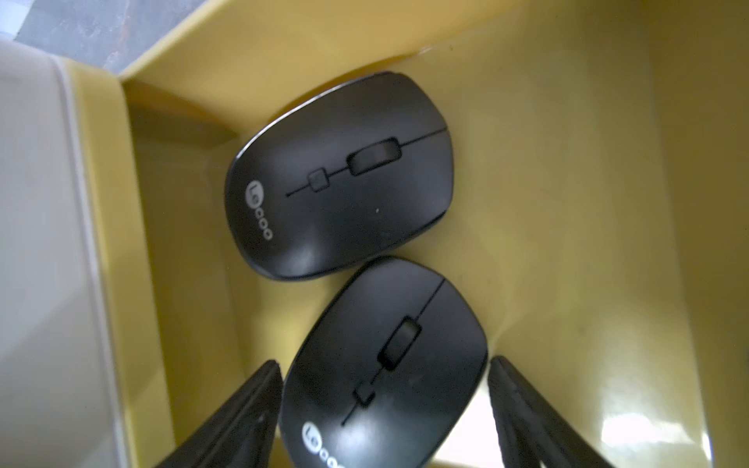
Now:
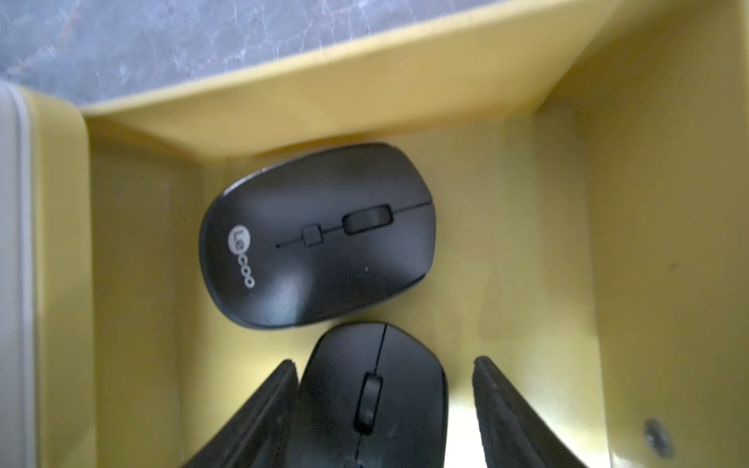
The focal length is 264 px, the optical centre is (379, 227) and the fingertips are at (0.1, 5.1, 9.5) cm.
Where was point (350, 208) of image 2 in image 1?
[355, 146]
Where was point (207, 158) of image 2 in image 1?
[243, 123]
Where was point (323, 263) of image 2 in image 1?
[333, 208]
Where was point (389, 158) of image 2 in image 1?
[395, 87]
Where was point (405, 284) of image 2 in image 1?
[424, 223]
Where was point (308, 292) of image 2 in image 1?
[323, 239]
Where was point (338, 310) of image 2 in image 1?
[356, 257]
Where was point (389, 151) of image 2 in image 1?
[394, 78]
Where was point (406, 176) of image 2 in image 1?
[414, 103]
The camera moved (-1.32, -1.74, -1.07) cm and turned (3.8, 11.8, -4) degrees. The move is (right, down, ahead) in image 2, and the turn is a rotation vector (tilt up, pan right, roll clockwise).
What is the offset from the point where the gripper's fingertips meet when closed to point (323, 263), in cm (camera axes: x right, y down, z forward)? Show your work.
Match in image 1: (333, 208)
Lens distortion: small, but non-square pixels can throw off triangulation
Estimated depth: about 9.6 cm
Right of the camera = (x - centre x) * depth / focal length = (323 - 379) * 9.6 / 264 = -2.0 cm
Down from the camera = (y - centre y) * depth / focal length = (263 - 227) * 9.6 / 264 = 1.3 cm
From the fingertips = (right, down, depth) - fingertips = (-2.0, 1.3, 9.6) - (0.1, 5.1, 9.5) = (-2.1, -3.8, 0.1) cm
If I closed now, would that point be between the fingertips? no
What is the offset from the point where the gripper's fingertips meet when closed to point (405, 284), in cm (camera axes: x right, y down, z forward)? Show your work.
Match in image 1: (424, 223)
Lens distortion: small, but non-square pixels can throw off triangulation
Estimated depth: about 9.6 cm
Right of the camera: about 1.0 cm
Down from the camera: about 1.9 cm
From the fingertips = (right, down, depth) - fingertips = (1.0, 1.9, 9.6) - (0.1, 5.1, 9.5) = (0.9, -3.2, 0.1) cm
If I closed now, would that point be between the fingertips? no
